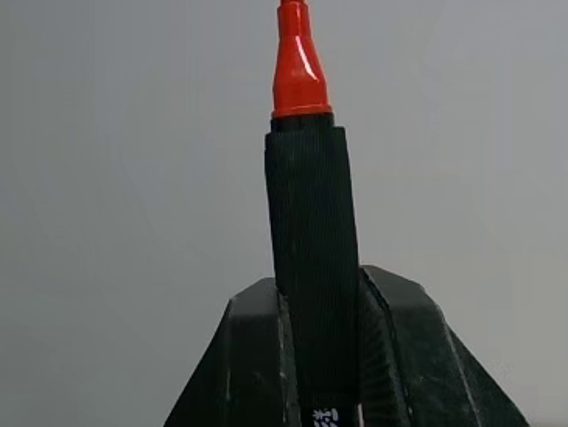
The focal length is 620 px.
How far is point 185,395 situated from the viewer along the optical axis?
0.071 metres

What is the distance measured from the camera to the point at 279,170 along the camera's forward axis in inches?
3.74

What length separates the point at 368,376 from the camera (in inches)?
3.29

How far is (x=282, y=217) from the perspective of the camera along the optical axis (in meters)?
0.094

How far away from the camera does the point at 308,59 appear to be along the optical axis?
10.1cm

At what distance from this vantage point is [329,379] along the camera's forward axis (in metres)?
0.091

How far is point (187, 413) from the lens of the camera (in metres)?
0.068
